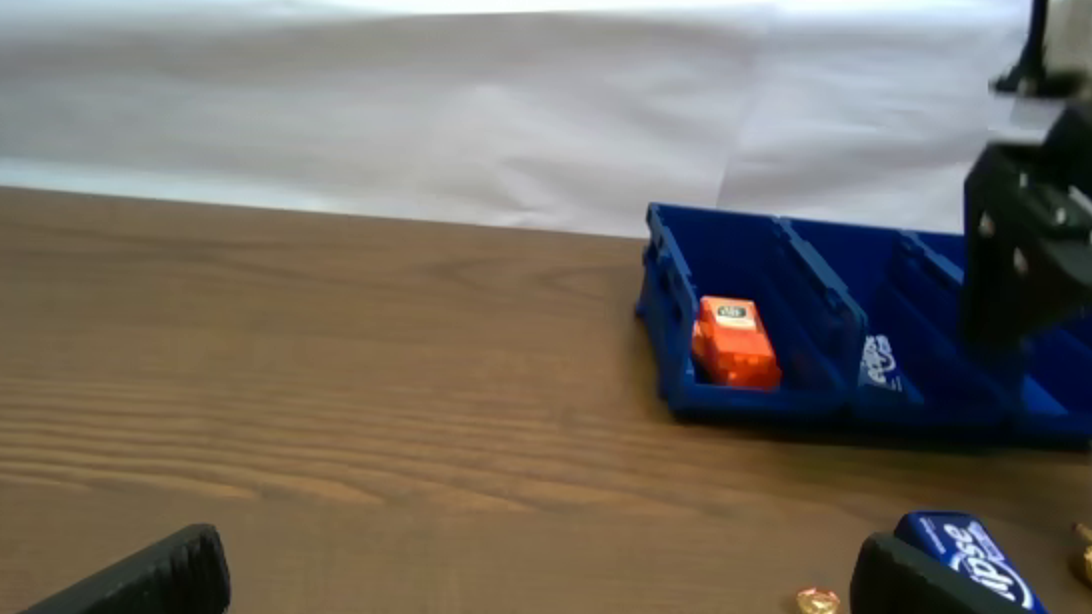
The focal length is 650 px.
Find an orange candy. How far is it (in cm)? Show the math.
Pixel: (733, 351)
Endpoints: (692, 337), (771, 346)
Size in pixels = √((771 − 692)² + (346 − 337)²) = 80 px
Physical size ≈ 4.7 cm
Depth = focal length × physical size ÷ size in pixels = 650 × 4.7 ÷ 80 = 38.2 cm
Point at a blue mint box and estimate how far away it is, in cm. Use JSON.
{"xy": [947, 533], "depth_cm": 30.3}
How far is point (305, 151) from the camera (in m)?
0.585
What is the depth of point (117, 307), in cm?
44.6
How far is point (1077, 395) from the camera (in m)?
0.426
